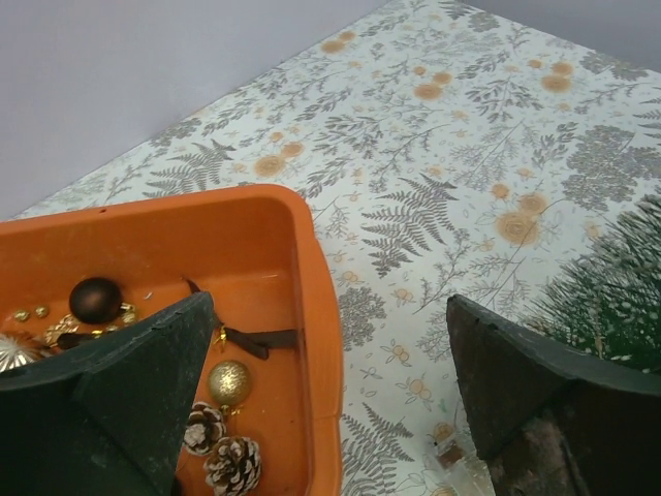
After turning the printed photo 360 degrees, which side of the dark ball at (x=95, y=300) is the pine cone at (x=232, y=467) on, right or left? -> right
Would turning the camera left reduce the error in centring the dark ball at (x=95, y=300)? -> yes
If the arm jogs its gripper a bit to the left in the camera image, does that move it away from or toward the pine cone? -> toward
If the robot turns its camera a little to the right, does the gold ribbed ball at (x=230, y=381) move toward the middle of the view? -> no
